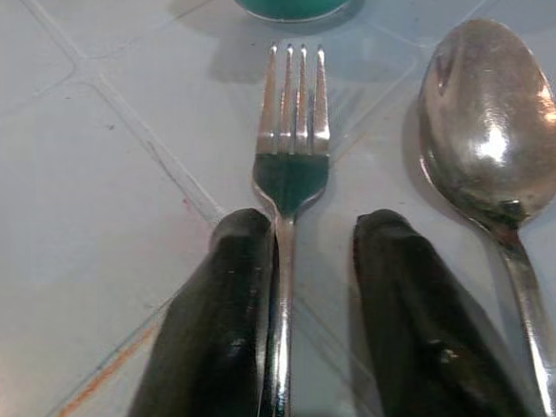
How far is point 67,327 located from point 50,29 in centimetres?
14.5

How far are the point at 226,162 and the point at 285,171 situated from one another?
1.9 cm

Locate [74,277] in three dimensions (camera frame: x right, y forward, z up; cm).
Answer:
(-5.4, 10.3, -1.8)

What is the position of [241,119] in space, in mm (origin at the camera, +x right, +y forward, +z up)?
(-13, 131, 30)

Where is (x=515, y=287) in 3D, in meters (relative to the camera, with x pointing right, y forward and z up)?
(0.060, 0.096, -0.020)

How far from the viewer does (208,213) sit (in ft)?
0.36

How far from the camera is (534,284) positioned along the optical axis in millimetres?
95

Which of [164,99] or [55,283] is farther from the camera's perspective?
[164,99]

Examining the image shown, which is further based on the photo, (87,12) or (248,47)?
(87,12)

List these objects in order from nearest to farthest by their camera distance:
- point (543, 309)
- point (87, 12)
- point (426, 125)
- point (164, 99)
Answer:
point (543, 309), point (426, 125), point (164, 99), point (87, 12)

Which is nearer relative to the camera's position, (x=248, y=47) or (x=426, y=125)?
(x=426, y=125)

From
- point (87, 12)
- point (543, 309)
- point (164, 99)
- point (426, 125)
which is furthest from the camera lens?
point (87, 12)

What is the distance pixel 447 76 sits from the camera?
11.3cm

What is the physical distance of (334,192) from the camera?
0.376 ft

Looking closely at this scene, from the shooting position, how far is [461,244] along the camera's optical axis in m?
0.10

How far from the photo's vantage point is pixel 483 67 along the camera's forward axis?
4.33 inches

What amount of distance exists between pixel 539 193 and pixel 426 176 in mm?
29

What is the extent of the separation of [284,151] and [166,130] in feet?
0.14

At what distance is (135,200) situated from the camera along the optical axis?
0.378ft

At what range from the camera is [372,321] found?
0.298 ft

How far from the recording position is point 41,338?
0.309ft

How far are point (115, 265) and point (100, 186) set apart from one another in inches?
1.14

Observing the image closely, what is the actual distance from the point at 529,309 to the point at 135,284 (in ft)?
0.32
